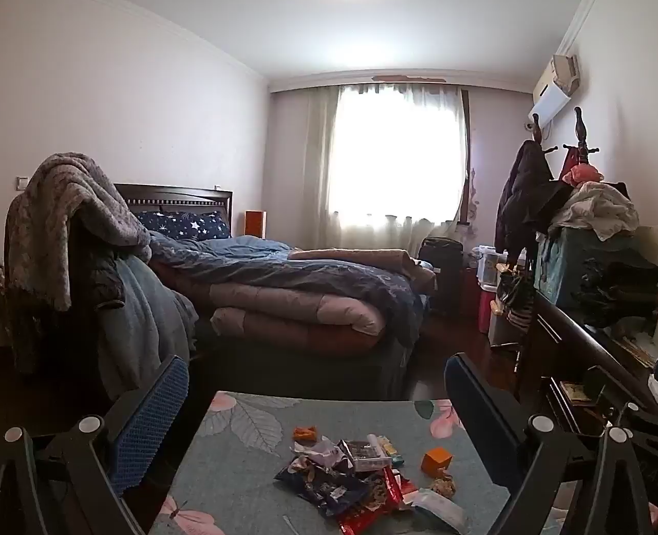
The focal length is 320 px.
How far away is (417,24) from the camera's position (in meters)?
2.01

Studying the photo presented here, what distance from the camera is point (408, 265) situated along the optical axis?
105.9cm

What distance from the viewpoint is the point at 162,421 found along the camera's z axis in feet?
0.27

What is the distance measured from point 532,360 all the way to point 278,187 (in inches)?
130.07

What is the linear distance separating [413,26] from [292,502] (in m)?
3.04

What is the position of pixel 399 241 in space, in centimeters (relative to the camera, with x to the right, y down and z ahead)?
(77.2, -28.3, 336.3)

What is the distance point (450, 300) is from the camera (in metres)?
2.92

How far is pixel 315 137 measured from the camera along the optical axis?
3.53 metres

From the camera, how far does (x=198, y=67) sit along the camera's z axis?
241.8 centimetres

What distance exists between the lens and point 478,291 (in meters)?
2.82

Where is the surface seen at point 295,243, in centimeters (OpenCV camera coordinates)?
(-40.5, -28.9, 375.2)

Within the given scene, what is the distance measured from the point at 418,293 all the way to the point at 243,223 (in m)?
2.70

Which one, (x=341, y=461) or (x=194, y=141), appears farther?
(x=194, y=141)

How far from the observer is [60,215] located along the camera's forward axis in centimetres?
46.0

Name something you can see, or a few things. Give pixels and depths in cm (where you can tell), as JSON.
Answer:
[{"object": "bench", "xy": [243, 505], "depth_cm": 33.9}, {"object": "bed", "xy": [299, 294], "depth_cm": 91.5}, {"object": "bright window", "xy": [397, 161]}]

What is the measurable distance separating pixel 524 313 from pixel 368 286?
1510 millimetres

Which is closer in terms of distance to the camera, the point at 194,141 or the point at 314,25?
the point at 314,25

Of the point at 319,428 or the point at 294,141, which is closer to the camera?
the point at 319,428
